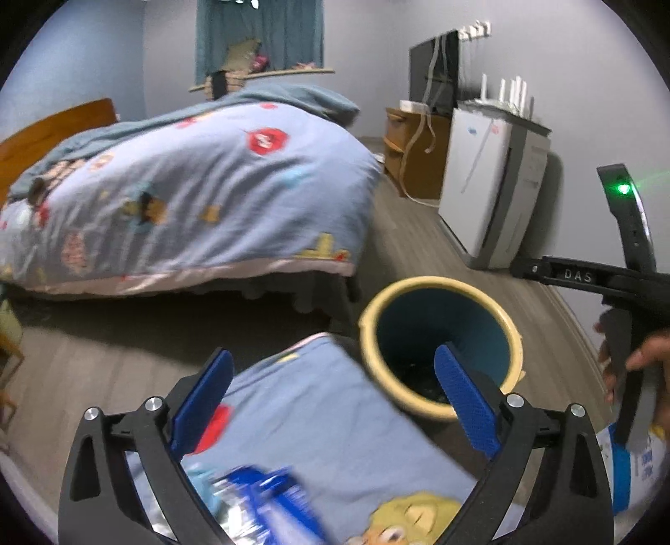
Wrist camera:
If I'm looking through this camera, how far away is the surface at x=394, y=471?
9.0 in.
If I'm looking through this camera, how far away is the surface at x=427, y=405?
10.5 in.
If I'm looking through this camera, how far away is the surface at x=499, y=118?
22.5 in.
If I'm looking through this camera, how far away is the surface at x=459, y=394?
3.4 in.
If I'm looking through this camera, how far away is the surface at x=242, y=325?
27.1 in.
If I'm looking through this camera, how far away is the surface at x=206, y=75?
77.3 in.
